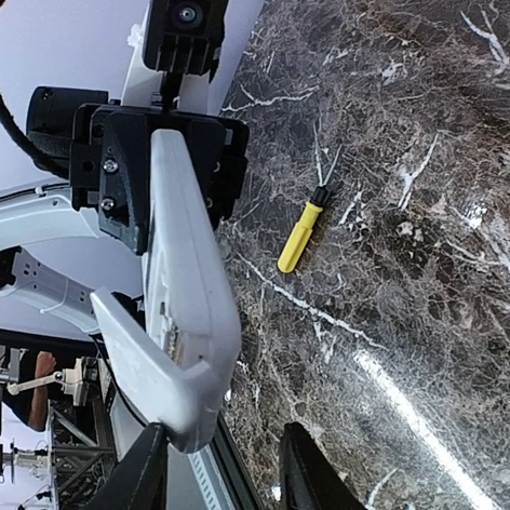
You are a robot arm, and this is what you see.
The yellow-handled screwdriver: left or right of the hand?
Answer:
Right
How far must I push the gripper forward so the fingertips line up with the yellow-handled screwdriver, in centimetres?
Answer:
28.5 cm
